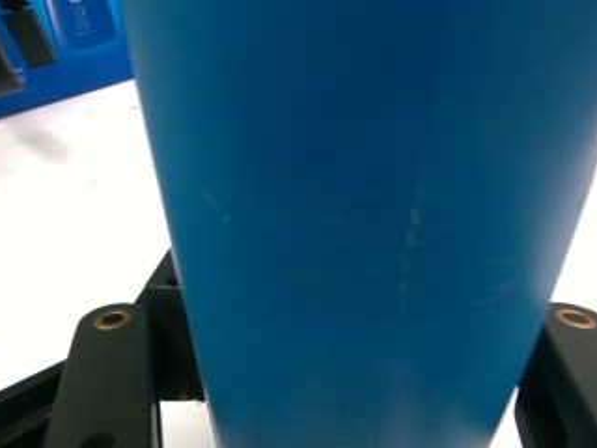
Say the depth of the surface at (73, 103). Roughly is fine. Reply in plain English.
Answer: The surface at (73, 103) sits 42 cm from the camera.
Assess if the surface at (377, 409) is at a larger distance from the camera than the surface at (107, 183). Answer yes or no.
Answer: No.
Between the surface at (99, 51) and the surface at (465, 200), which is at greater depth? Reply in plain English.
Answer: Ranking the surface at (99, 51) and the surface at (465, 200) by depth, the farther comes out as the surface at (99, 51).
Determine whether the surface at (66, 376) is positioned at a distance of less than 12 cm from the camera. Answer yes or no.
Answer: Yes.
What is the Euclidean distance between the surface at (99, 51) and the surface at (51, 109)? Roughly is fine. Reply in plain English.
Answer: The real-world distance between the surface at (99, 51) and the surface at (51, 109) is approximately 9 cm.
